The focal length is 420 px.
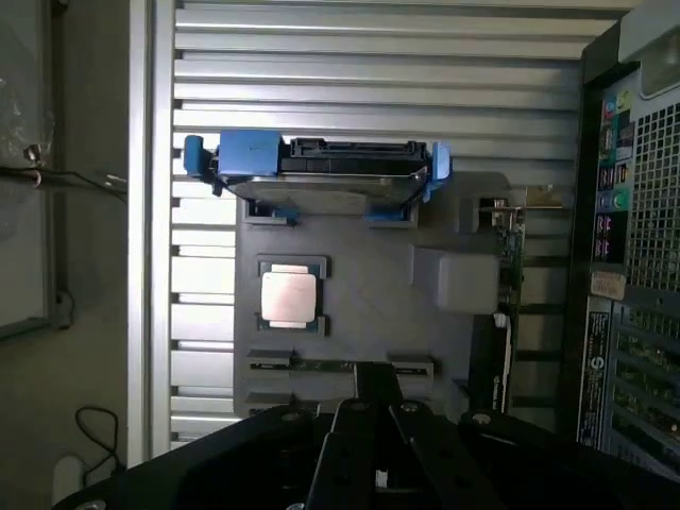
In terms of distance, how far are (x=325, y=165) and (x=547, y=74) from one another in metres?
0.253

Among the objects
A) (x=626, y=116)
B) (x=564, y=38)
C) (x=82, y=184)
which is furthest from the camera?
(x=82, y=184)

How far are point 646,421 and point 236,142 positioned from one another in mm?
316

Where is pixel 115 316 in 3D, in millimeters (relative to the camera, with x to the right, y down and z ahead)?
(-659, 165, 1223)

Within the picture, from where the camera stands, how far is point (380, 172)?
0.608 ft

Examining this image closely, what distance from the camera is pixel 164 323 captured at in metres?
0.352

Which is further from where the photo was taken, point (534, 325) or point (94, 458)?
point (94, 458)

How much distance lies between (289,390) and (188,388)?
0.090 meters

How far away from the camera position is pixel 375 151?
18.4 cm

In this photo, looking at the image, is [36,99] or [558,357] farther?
[36,99]

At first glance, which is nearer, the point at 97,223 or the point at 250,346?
the point at 250,346

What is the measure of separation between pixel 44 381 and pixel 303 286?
4.298ft

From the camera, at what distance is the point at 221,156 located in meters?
0.181

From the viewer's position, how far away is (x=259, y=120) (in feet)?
1.123

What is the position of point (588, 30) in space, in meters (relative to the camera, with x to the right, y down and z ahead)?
(0.199, -0.184, 0.330)

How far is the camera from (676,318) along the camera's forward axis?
0.790 ft

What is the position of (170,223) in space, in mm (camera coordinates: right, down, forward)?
(-141, -30, 349)

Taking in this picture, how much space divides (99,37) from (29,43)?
183 millimetres

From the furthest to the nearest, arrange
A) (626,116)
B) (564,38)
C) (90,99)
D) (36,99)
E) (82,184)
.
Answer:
(90,99), (36,99), (82,184), (564,38), (626,116)

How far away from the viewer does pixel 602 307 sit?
1.052 feet

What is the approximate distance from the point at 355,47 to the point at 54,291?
1.172 meters

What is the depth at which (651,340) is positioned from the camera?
10.96 inches

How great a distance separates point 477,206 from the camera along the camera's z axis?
0.965 ft
